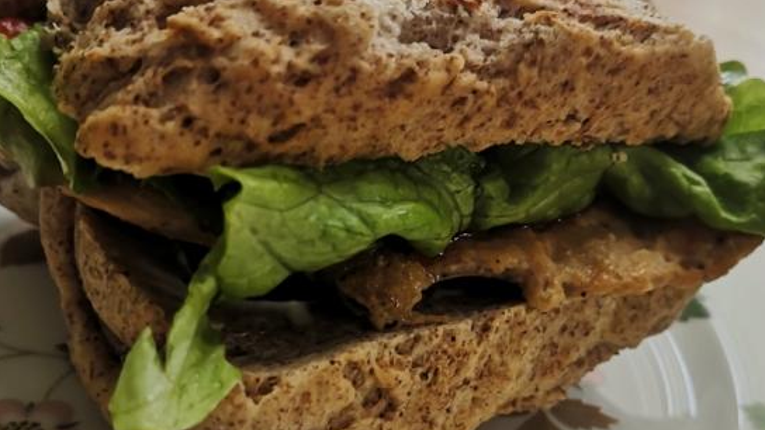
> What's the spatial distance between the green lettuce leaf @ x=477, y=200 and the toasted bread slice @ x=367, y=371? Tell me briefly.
Roughly 3.3 cm.
